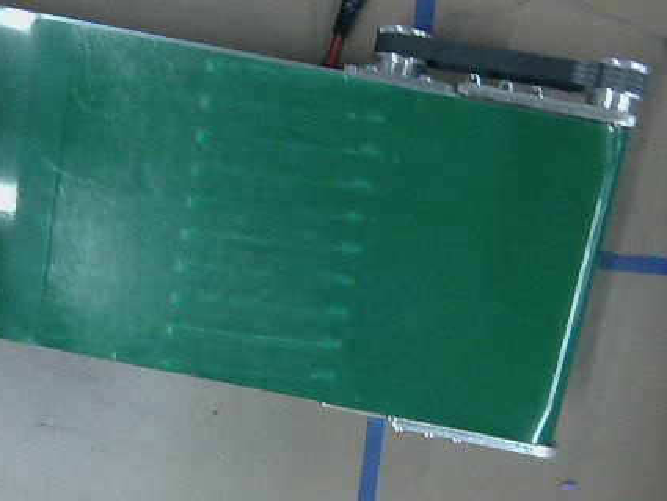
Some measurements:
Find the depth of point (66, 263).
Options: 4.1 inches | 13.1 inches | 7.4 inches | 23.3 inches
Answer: 13.1 inches
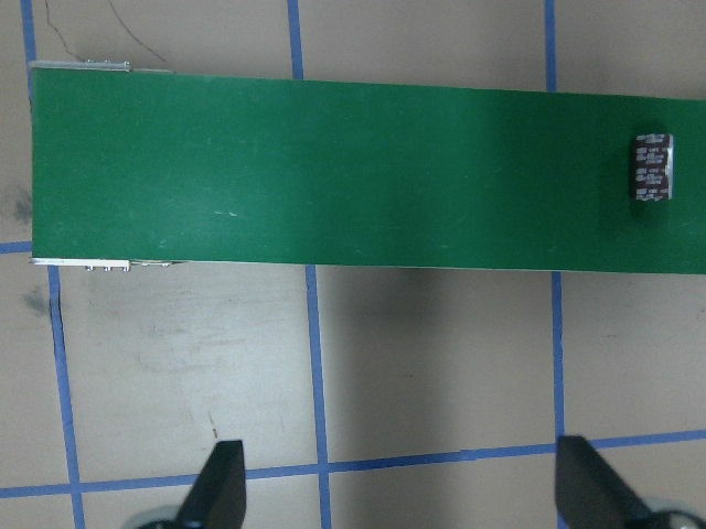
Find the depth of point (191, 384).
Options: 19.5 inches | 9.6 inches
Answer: 19.5 inches
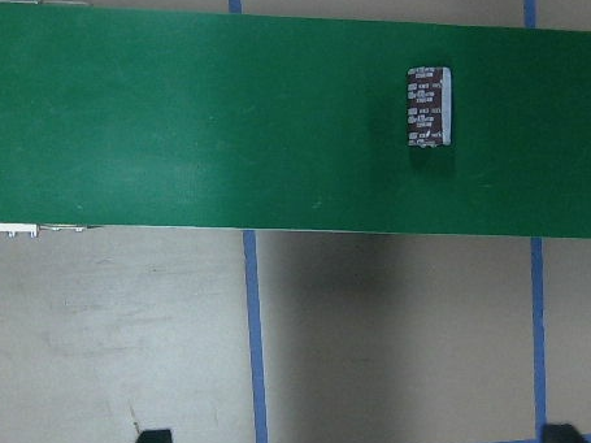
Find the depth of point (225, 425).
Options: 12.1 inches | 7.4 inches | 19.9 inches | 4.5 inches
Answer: 19.9 inches
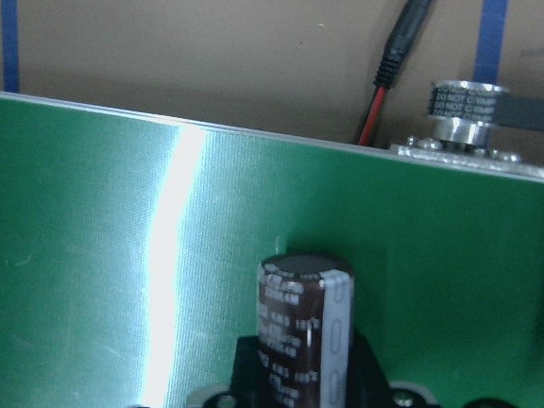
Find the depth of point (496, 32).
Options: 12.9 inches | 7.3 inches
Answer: 7.3 inches
